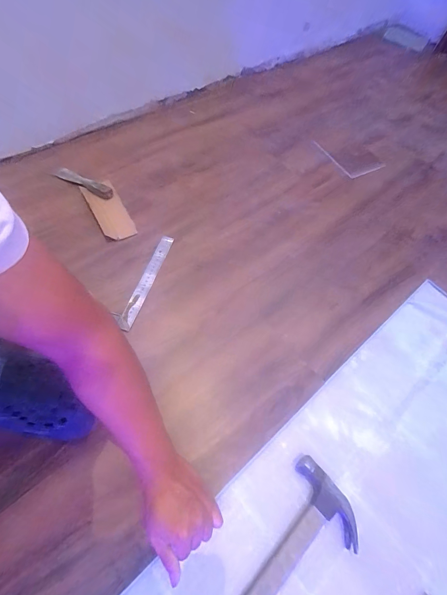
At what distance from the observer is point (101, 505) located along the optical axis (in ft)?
1.357

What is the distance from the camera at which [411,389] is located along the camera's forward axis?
21.92 inches

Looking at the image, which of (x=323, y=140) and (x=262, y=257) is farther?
(x=323, y=140)

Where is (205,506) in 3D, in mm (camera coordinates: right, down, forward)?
(-26, 292, 393)

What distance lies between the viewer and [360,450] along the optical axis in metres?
0.501

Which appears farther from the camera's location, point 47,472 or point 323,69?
point 323,69

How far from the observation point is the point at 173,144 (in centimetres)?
82.8

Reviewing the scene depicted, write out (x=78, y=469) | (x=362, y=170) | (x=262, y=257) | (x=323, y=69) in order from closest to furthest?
(x=78, y=469) < (x=262, y=257) < (x=362, y=170) < (x=323, y=69)

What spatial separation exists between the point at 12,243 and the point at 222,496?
0.455 metres

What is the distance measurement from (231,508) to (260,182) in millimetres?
739

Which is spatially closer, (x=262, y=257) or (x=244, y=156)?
(x=262, y=257)

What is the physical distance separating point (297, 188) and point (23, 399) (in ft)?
2.553

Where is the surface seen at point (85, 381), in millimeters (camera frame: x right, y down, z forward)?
(-162, 98, 323)

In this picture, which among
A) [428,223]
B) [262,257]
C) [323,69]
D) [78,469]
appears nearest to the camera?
[78,469]

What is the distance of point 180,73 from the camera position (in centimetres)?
113.5

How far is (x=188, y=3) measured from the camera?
0.798 meters

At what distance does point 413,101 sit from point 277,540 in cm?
132.4

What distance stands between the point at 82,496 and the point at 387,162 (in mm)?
1094

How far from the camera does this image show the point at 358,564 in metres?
0.430

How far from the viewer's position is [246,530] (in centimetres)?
43.7

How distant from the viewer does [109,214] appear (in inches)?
26.37

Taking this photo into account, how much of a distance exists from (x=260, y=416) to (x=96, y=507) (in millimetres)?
286

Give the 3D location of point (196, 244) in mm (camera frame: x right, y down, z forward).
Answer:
(-66, -128, 669)
